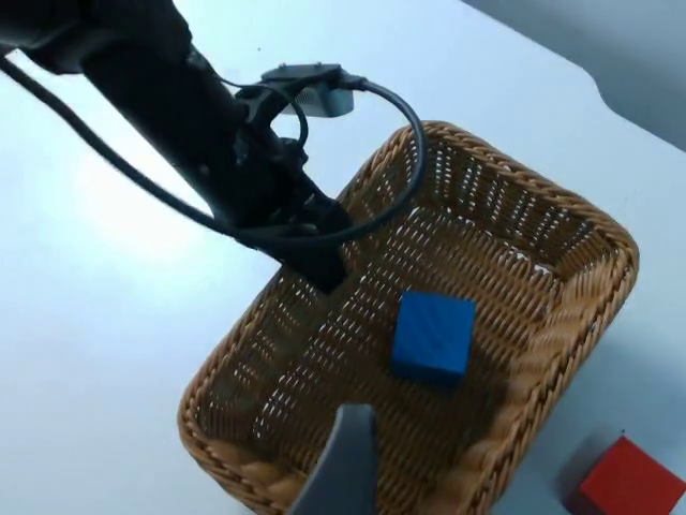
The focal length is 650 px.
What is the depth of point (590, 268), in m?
0.47
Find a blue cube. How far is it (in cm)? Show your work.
Pixel: (434, 326)
Edges: (425, 382), (440, 295)
Apparent size = √((440 - 425)² + (382 - 295)²) = 88 px
Real size ≈ 6.5 cm
Depth = focal length × real size / apparent size = 650 × 6.5 / 88 = 48.0 cm
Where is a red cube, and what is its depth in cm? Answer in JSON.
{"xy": [627, 483], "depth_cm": 41.1}
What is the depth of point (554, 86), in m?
0.65
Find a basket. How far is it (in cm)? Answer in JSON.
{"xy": [491, 235], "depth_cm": 54.7}
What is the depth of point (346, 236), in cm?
39.1
